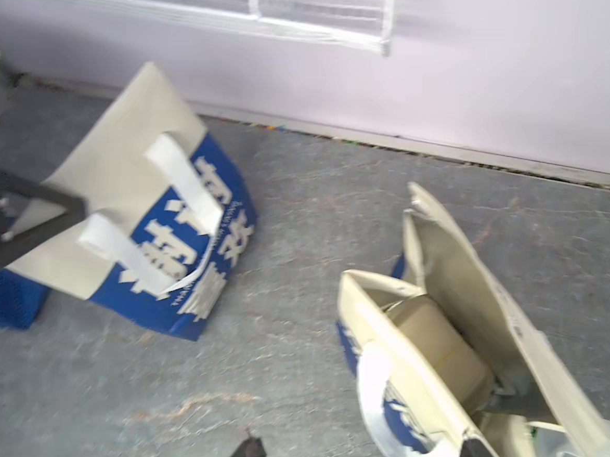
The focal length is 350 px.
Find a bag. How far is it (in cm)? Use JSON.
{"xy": [148, 260], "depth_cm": 34.9}
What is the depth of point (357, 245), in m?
0.544
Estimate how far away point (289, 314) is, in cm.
51.0
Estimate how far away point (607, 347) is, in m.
0.495
